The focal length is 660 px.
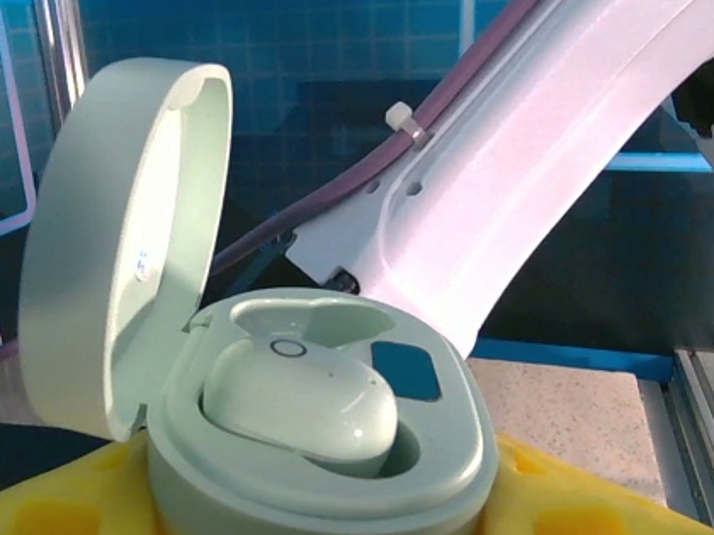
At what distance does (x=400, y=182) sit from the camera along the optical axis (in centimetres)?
21.7

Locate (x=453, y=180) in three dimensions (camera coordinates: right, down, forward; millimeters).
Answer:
(30, -27, 207)

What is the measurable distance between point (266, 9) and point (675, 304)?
556mm

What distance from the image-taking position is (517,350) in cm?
78.0

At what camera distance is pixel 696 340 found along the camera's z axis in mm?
744

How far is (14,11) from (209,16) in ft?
0.768

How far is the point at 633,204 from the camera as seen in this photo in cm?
70.9

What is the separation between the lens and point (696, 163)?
68.0cm

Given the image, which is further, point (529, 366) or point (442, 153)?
point (529, 366)

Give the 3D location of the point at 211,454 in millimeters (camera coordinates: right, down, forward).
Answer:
(-16, 20, 70)

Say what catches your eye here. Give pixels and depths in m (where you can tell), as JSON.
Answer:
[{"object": "lid", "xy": [116, 269]}, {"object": "pale-green charging case", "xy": [328, 508], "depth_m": 0.067}]

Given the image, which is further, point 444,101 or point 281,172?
point 281,172

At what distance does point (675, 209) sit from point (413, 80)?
0.304 meters

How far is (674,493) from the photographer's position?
55.5 cm

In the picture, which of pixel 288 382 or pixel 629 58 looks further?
pixel 629 58

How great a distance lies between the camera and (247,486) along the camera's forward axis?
0.068 meters

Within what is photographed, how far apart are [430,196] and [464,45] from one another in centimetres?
54.3

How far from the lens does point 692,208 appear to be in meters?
0.695
